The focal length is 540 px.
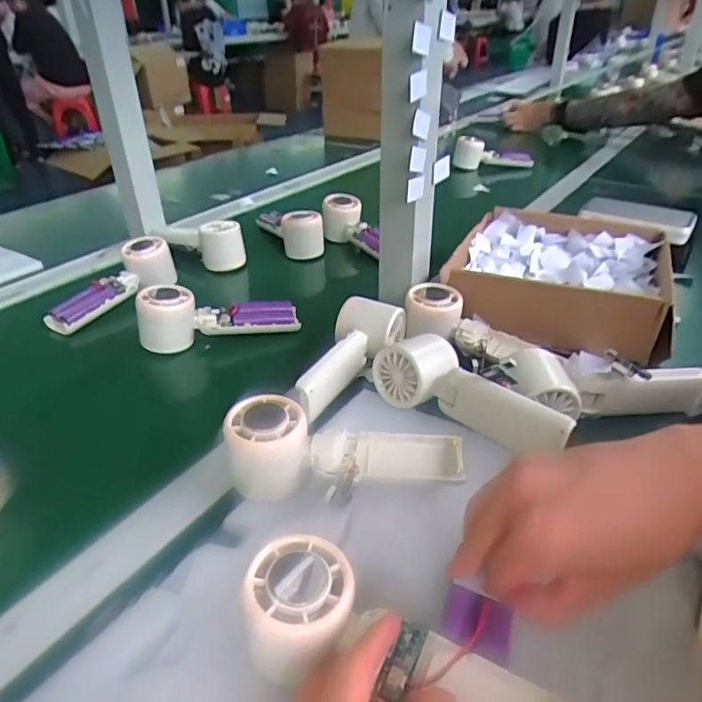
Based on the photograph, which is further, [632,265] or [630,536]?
[632,265]

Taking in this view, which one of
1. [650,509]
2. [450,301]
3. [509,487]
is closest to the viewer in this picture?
[650,509]

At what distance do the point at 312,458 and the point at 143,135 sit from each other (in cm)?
56.1

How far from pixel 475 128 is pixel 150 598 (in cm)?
157.3

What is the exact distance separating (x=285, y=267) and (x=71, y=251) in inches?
16.48

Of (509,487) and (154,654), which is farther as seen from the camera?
(154,654)

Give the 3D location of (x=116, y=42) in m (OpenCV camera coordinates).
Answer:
(-0.282, -0.371, 0.655)

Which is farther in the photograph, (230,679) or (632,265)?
(632,265)

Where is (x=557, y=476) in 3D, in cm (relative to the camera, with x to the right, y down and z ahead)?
(9.5, 5.8, 25.1)

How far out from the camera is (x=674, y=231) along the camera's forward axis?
2.287 feet

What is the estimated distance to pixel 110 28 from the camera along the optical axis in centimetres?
64.4

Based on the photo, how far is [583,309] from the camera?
1.696ft

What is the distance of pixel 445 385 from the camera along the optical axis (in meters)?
0.44

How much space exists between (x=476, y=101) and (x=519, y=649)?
2100 mm

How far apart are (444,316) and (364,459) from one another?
19.7 centimetres

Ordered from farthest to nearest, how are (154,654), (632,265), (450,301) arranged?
(632,265)
(450,301)
(154,654)

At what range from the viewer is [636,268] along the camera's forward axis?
60.8cm

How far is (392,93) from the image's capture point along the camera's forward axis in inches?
18.53

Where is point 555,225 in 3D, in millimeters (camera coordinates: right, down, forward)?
(248, -152, 658)

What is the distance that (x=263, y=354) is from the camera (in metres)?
0.59

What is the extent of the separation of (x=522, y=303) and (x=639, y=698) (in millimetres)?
340

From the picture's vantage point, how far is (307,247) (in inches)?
29.01

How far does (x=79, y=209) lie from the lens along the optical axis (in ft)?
2.94
